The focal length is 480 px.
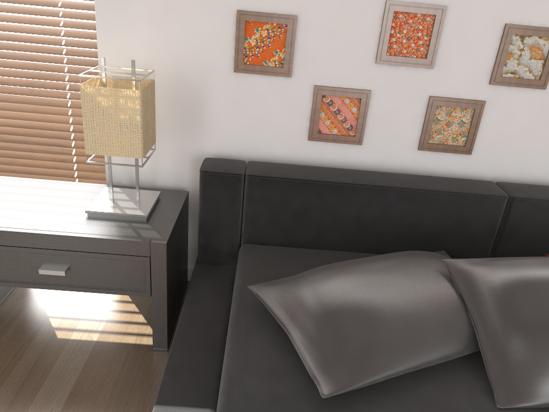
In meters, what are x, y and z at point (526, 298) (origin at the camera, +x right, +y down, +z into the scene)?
(0.64, 0.23, 1.21)

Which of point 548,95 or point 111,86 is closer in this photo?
point 111,86

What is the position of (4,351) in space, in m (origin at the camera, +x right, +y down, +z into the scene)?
(-0.88, 0.47, 1.55)

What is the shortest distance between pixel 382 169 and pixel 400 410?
0.95m

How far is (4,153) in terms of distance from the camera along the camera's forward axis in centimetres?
207

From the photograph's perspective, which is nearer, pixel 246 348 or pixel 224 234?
pixel 246 348

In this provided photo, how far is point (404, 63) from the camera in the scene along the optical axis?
1.63m

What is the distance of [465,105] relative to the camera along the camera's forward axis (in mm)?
1689

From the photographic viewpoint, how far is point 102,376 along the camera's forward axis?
1.49 metres

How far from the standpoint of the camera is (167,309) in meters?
1.54

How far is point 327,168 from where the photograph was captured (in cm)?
173

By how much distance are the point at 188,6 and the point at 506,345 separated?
1.37 m

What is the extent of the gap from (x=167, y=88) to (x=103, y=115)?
33 cm

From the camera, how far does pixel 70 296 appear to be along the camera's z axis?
1.84 meters

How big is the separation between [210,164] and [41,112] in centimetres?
86

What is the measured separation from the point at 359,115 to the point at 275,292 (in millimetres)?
746

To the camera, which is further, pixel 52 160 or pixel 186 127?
pixel 52 160

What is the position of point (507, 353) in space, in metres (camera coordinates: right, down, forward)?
(0.57, 0.36, 1.17)

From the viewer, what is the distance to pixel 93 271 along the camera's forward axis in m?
1.48

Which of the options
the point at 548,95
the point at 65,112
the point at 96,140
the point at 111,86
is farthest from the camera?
the point at 65,112

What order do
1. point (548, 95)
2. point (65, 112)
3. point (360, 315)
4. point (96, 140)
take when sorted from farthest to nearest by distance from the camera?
point (65, 112), point (548, 95), point (96, 140), point (360, 315)

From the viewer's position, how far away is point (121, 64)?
1.64m

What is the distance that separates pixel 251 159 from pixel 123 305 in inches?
29.1
